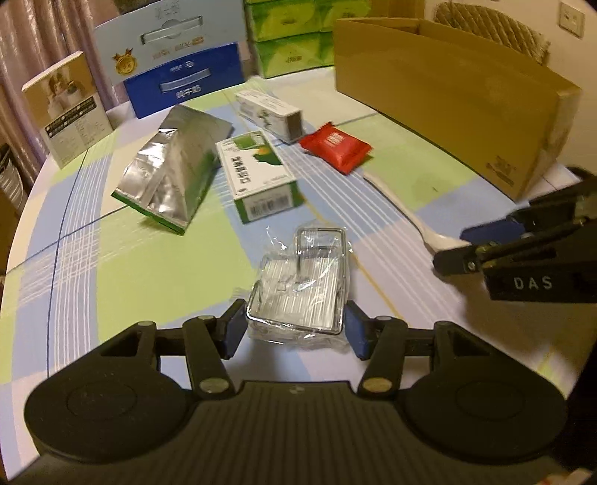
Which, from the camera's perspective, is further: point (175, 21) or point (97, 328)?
point (175, 21)

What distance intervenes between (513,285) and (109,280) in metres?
0.289

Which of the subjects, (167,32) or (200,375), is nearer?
(200,375)

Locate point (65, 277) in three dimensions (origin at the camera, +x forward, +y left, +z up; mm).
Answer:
(212, 238, -41)

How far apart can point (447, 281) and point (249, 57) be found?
1.730ft

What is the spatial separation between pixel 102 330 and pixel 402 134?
37.8 cm

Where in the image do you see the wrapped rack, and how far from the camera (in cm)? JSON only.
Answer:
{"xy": [299, 287], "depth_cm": 15.2}

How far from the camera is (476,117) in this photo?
0.709 feet

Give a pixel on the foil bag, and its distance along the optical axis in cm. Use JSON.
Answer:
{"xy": [174, 168], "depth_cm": 24.1}

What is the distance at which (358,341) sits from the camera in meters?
0.107

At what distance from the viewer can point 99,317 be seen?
183mm

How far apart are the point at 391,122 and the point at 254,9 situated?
1.043 feet

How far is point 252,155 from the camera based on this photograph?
0.835ft

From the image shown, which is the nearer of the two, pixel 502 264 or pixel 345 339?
pixel 502 264

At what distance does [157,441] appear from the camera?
0.038 m

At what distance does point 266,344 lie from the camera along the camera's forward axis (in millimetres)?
165

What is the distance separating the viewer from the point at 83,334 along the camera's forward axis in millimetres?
172

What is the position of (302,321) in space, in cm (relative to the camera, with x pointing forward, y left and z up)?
(14.0, -0.3, -4.3)

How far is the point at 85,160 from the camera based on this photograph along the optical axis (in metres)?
0.363

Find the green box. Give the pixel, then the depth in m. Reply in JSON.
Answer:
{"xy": [261, 175], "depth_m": 0.230}
